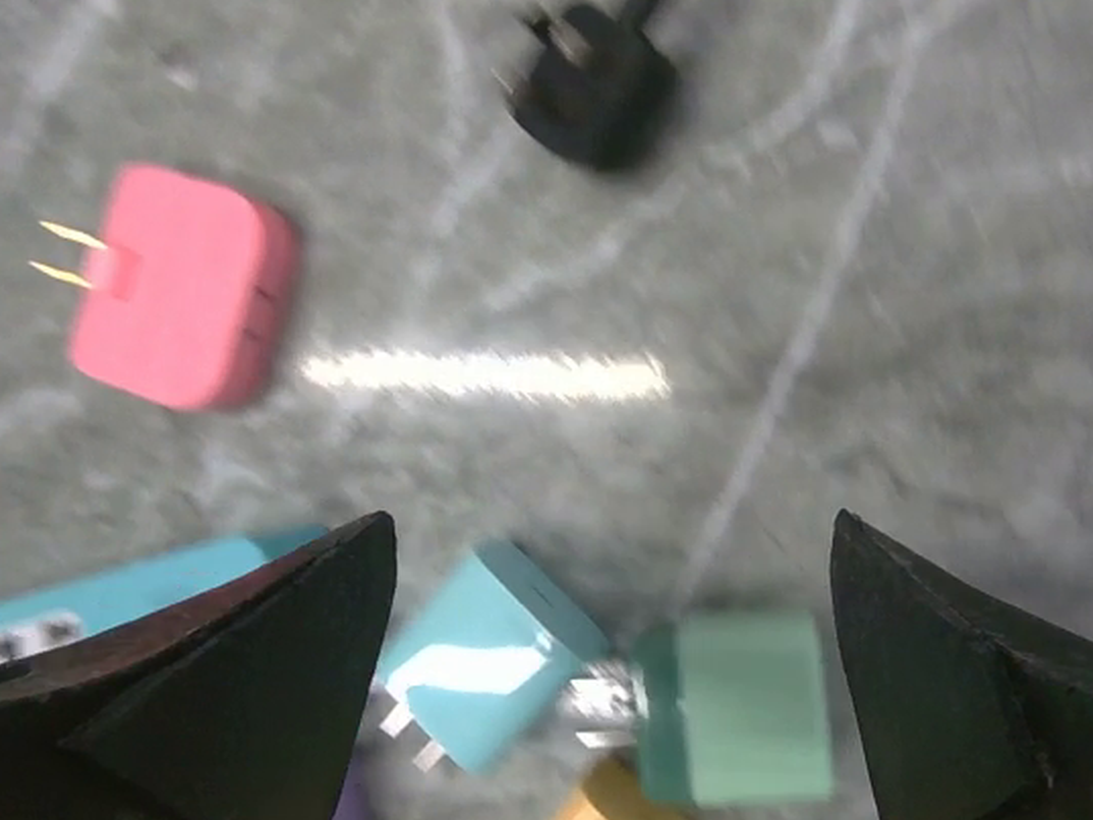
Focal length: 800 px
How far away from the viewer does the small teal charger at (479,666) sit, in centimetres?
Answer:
Approximately 19.4 centimetres.
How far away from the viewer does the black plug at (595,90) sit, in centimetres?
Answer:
Approximately 19.1 centimetres.
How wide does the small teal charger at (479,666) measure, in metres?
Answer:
Approximately 0.047 metres.
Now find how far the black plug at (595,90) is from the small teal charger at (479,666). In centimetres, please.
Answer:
Approximately 14.1 centimetres.
